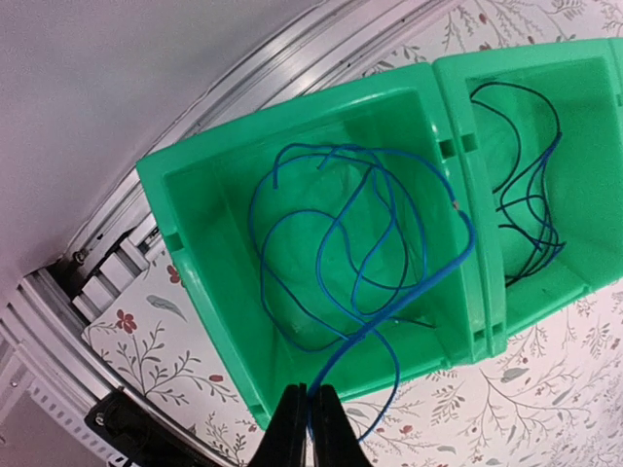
How do I reposition the tool tip sideways and up or down so it's aimed at the green three-compartment bin at [414, 109] (metres)? -> Right by 0.041 m; up by 0.078 m.
If the gripper moves 0.04 m in the direction it points, is it still short of the green three-compartment bin at [414, 109], or not? True or false? -> True.
